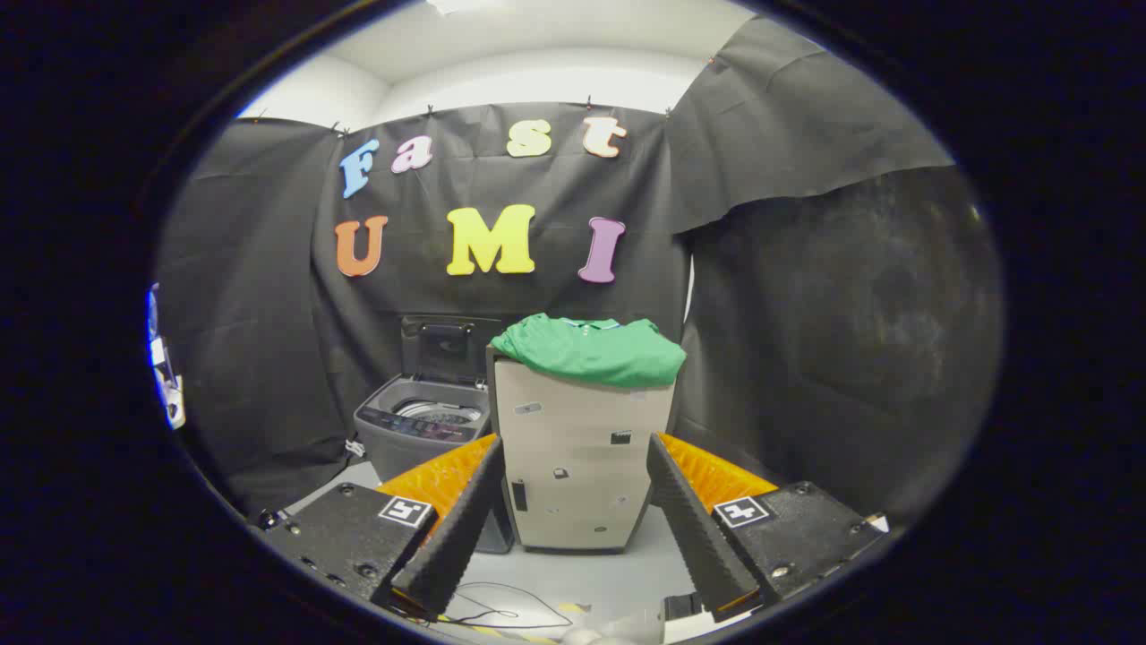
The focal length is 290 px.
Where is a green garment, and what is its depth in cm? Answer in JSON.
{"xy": [592, 348], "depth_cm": 54.5}
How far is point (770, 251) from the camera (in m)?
0.589
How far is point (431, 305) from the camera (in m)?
1.074
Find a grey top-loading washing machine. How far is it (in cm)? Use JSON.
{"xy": [421, 430], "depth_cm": 55.2}
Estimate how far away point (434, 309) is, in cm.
107.8
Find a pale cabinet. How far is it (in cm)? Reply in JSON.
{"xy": [577, 467], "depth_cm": 56.6}
